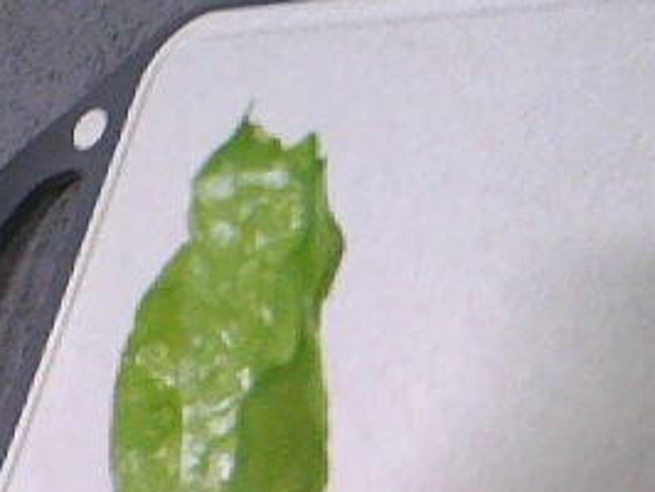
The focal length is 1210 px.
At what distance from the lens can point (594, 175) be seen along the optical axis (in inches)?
11.68

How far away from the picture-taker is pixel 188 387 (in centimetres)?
13.1

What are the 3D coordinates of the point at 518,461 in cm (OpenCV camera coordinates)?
(4.3, 4.9, 27.8)

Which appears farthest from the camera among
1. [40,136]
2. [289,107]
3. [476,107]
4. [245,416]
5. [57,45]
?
[57,45]

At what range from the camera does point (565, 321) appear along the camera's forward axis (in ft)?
0.937

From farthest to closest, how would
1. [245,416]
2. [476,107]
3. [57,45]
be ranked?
[57,45] > [476,107] > [245,416]

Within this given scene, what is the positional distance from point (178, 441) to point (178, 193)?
0.851 ft

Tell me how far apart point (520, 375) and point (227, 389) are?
16.9 centimetres

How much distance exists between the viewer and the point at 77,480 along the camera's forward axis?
359 mm

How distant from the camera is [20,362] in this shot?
0.398 meters

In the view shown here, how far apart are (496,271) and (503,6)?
7.7cm

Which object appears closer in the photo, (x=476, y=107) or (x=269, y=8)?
(x=476, y=107)

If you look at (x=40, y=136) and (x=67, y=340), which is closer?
(x=67, y=340)

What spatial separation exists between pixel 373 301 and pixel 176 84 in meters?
0.125

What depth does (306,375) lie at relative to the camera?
0.126 m

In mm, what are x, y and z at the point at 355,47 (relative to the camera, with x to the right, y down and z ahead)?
(8, -58, 361)

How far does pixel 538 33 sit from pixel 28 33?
23.7cm

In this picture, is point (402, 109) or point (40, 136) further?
point (40, 136)

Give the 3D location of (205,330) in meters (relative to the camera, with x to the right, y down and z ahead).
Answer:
(-0.013, 0.009, 0.132)

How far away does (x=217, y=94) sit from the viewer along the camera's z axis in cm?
39.1

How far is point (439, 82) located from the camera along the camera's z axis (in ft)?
1.106

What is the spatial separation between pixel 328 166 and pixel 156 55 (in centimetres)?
9.9

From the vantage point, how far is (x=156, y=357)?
5.32 inches
